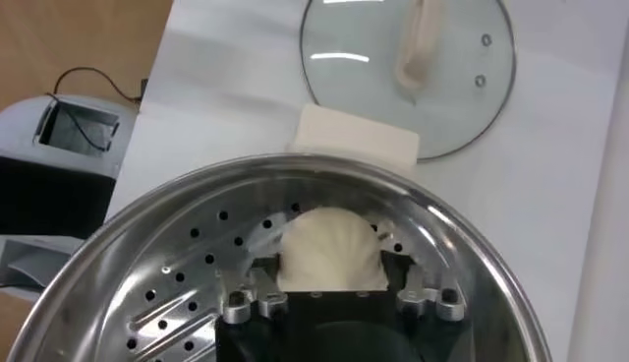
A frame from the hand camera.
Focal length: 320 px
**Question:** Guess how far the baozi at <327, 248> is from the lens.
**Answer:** ~22.6 cm.

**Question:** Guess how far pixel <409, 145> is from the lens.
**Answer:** ~20.6 cm.

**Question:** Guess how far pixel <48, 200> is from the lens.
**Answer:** ~72.4 cm.

